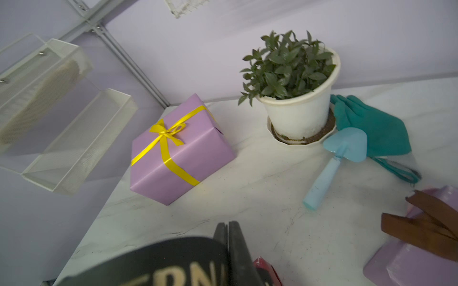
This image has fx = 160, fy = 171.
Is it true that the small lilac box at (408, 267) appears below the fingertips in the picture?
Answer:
Yes.
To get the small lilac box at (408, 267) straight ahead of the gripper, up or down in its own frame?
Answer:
Down.
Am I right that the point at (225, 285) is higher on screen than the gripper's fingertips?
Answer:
No.
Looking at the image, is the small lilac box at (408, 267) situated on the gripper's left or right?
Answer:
Right.
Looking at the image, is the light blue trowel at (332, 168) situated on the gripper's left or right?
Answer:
Right.
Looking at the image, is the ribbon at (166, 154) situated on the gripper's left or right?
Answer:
Left.
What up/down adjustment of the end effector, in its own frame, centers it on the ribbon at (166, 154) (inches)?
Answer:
Down by 4.2 inches.
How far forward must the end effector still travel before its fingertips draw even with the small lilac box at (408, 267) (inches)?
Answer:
1.4 inches.
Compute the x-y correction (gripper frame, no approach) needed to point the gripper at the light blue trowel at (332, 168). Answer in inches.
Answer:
Right by 8.0 inches / down by 3.7 inches.
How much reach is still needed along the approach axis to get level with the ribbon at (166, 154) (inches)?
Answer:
10.0 inches.
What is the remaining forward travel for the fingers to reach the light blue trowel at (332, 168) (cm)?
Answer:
19.1 centimetres.
